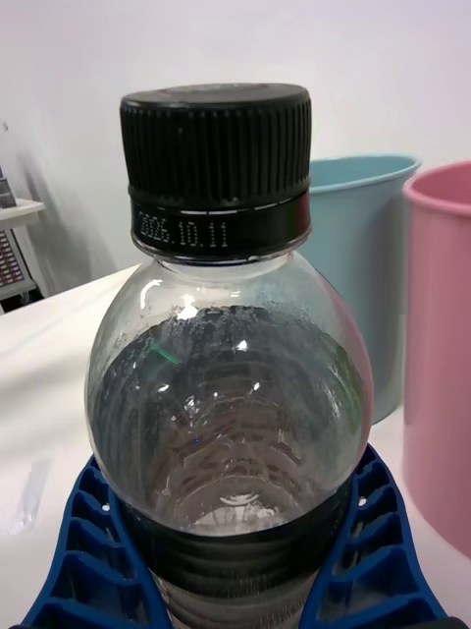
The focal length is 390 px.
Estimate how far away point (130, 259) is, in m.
1.29
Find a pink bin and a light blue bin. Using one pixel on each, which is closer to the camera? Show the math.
Pink bin: pixel (437, 435), depth ≈ 22.8 cm
Light blue bin: pixel (358, 226), depth ≈ 26.0 cm
Comparison: 22.8 < 26.0
Closer: pink bin
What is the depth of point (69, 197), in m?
1.51
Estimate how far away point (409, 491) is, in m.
0.29
